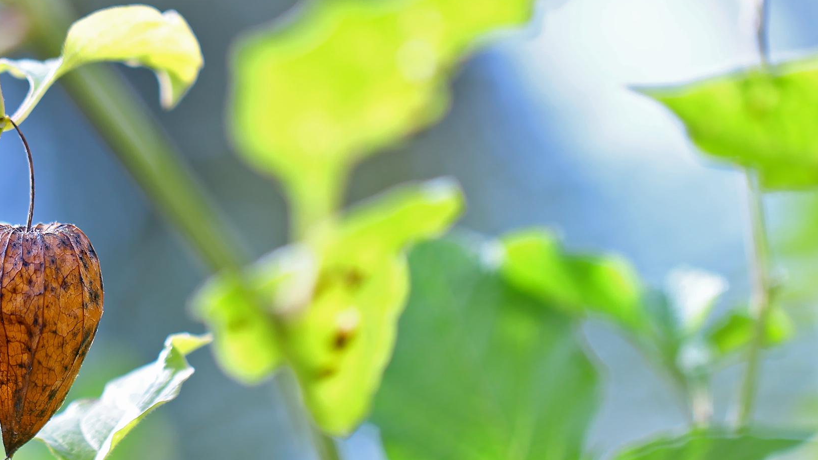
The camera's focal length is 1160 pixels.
[request] Hey, which is nearer the camera, the dried physalis husk or the surface at (392, 388)?
[reply] dried physalis husk
[request] camera to the surface at (46, 281) distance pls
I need it in centimetres.
[reply] 24.0
[request] I'd like the distance from the camera to the surface at (435, 389). I need it in centimetres.
[reply] 33.5
[request] Report the depth value at the surface at (724, 327). I need it in centimetres.
[reply] 32.9
[request] How far are the surface at (392, 388) and the dried physalis husk at pixel (25, 318) from each other, in centimetres?
[reply] 13.3
